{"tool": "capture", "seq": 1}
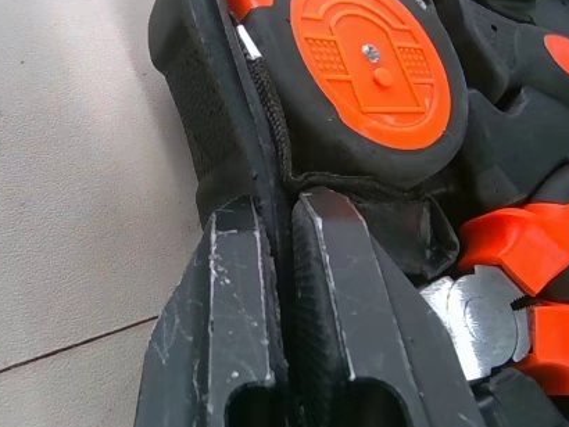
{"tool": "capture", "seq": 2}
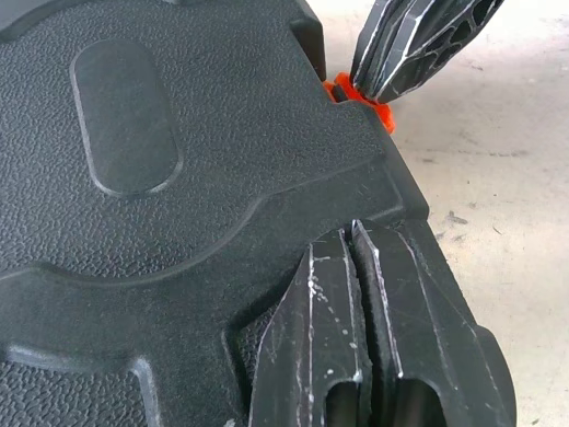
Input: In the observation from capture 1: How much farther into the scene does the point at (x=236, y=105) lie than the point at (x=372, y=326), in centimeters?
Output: Roughly 3.3 cm.
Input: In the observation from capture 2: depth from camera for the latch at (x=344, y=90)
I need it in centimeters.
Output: Roughly 14.5 cm.
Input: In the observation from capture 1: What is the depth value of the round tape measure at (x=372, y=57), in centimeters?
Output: Roughly 11.8 cm.
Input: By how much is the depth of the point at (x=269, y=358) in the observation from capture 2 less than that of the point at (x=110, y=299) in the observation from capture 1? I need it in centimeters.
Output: 4.8 cm.
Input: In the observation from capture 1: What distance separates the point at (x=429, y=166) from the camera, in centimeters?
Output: Roughly 11.4 cm.
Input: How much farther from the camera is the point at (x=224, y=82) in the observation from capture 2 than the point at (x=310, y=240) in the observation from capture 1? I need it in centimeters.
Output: 5.9 cm.
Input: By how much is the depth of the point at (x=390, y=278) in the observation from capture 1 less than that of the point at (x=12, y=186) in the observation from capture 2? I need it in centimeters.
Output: 4.7 cm.
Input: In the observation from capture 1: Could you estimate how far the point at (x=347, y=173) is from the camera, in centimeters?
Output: Roughly 10.6 cm.
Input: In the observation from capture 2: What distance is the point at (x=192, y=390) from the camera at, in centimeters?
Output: Roughly 8.5 cm.
